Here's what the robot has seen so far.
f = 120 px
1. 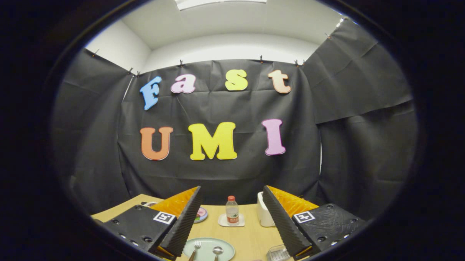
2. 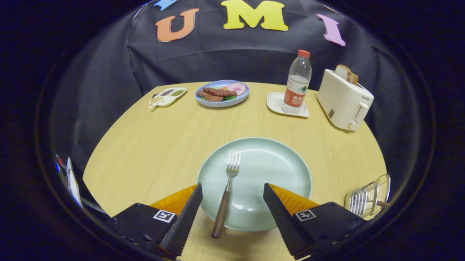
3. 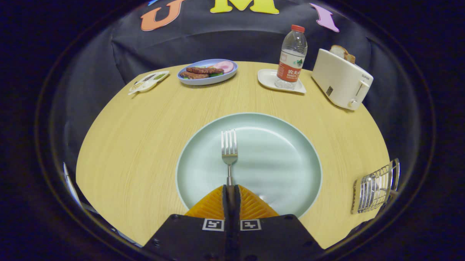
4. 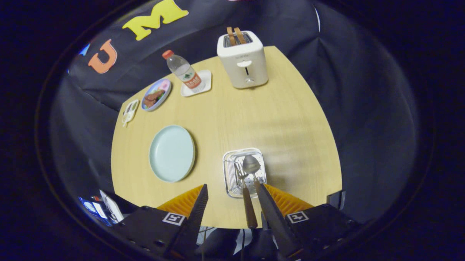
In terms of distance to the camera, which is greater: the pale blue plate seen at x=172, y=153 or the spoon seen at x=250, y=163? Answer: the pale blue plate
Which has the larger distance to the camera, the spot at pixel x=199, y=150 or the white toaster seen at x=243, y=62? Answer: the spot at pixel x=199, y=150
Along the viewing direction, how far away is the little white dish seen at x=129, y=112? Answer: 54.0 cm
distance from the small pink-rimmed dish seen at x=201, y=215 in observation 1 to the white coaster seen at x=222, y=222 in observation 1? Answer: 14.1 cm
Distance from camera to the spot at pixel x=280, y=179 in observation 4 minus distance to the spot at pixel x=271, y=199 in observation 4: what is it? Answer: 17.0 cm
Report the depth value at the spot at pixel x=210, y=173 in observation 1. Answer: 81.6 cm
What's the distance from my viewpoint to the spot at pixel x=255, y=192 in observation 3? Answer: 14.1 cm
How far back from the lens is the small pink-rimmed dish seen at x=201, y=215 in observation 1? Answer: 52.8 cm
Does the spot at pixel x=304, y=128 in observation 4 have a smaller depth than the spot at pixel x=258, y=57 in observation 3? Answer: yes
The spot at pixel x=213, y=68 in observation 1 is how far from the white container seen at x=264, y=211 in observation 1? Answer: 121.1 cm
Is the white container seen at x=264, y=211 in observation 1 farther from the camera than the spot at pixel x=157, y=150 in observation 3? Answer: yes
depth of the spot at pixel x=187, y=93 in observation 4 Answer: 45.3 cm
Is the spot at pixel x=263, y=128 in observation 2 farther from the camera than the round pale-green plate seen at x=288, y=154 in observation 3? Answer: yes
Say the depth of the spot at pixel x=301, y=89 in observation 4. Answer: 33.2 cm
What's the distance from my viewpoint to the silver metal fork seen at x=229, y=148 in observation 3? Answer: 18.2 cm
